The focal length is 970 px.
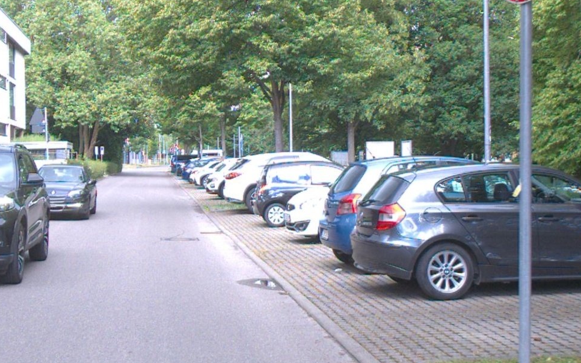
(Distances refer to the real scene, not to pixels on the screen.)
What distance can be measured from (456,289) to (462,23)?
56725 millimetres

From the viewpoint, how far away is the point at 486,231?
35.4ft

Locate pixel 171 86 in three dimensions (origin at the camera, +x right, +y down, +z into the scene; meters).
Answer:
(-3.97, -3.01, 32.18)

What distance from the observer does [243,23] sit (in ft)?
93.6

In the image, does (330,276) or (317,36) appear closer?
(330,276)

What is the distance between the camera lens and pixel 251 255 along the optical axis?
16.8 metres

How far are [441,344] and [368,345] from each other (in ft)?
1.97

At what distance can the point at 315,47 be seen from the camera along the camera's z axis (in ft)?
107

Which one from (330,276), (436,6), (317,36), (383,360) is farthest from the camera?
(436,6)

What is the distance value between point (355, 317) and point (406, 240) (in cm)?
134

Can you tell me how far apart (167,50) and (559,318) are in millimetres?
21461

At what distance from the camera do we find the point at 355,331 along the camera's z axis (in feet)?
29.3

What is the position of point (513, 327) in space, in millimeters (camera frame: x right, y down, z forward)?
(1973, 1243, 8884)

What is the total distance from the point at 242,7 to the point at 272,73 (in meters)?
2.74

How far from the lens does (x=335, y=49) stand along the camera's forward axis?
29.7m

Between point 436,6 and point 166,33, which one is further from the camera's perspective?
point 436,6

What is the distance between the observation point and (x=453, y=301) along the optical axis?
1060 centimetres

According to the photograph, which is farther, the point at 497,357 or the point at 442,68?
the point at 442,68

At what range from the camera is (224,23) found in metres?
28.1

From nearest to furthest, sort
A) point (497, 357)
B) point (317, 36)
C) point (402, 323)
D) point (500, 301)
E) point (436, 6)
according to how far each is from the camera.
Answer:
point (497, 357) → point (402, 323) → point (500, 301) → point (317, 36) → point (436, 6)

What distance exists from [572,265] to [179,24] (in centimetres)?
2043

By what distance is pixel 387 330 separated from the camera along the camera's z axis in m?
9.02

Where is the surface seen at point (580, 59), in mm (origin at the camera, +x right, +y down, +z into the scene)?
(9976, -4034, 34480)
